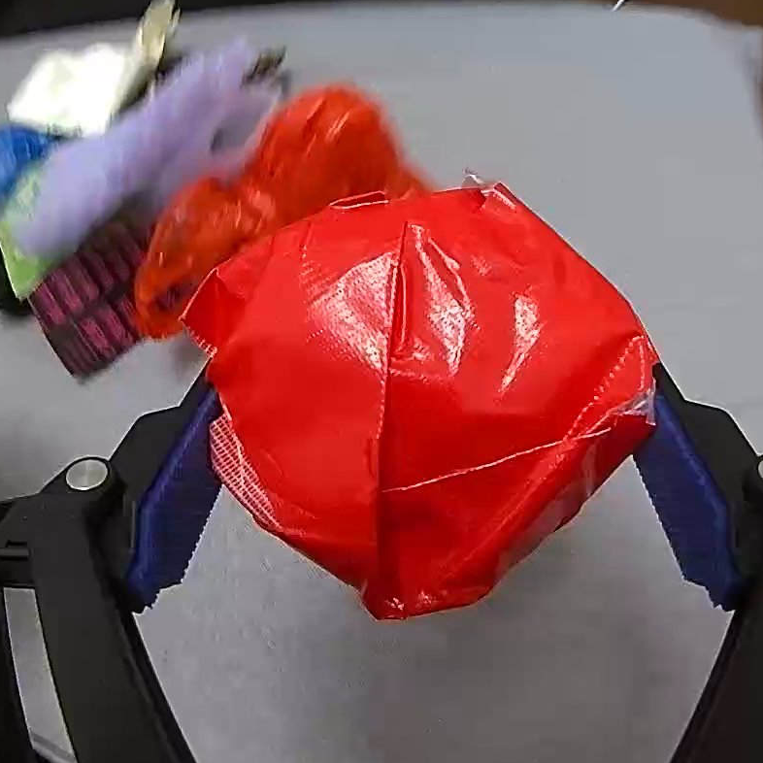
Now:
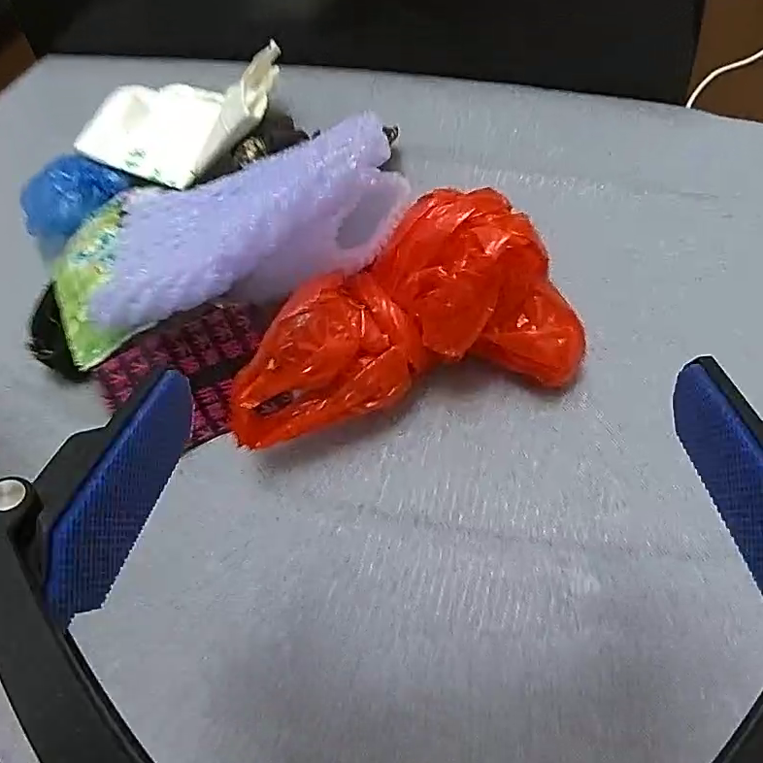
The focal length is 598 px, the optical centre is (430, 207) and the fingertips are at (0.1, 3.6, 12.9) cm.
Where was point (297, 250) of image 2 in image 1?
[181, 165]
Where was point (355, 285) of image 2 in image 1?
[231, 185]
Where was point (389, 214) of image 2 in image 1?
[261, 120]
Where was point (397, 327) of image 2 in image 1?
[268, 215]
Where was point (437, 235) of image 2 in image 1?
[293, 129]
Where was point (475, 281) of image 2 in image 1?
[323, 162]
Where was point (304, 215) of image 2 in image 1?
[183, 132]
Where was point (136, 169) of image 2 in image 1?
[62, 126]
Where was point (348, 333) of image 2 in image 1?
[222, 225]
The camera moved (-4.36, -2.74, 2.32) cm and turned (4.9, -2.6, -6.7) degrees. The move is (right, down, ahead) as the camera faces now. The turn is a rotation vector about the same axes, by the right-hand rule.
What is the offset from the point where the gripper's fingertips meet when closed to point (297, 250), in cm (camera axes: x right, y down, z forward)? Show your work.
Same point in image 1: (181, 165)
Lens distortion: too large to triangulate
Depth ≈ 21.8 cm
Right of the camera = (x − centre x) × depth ÷ focal length = (297 − 430) × 21.8 ÷ 598 = -4.8 cm
Down from the camera = (y − centre y) × depth ÷ focal length = (250 − 207) × 21.8 ÷ 598 = 1.6 cm
From the fingertips = (right, down, depth) − fingertips = (-4.8, 1.6, 21.8) − (0.1, 3.6, 12.9) = (-4.9, -2.0, 8.9) cm
Between the fingers? no
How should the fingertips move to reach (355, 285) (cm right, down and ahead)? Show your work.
Same point in image 1: (231, 185)
Lens distortion: too large to triangulate
Depth ≈ 22.4 cm
Right of the camera = (x − centre x) × depth ÷ focal length = (355 − 430) × 22.4 ÷ 598 = -2.8 cm
Down from the camera = (y − centre y) × depth ÷ focal length = (285 − 207) × 22.4 ÷ 598 = 2.9 cm
From the fingertips = (right, down, depth) − fingertips = (-2.8, 2.9, 22.4) − (0.1, 3.6, 12.9) = (-2.9, -0.7, 9.5) cm
Between the fingers? no
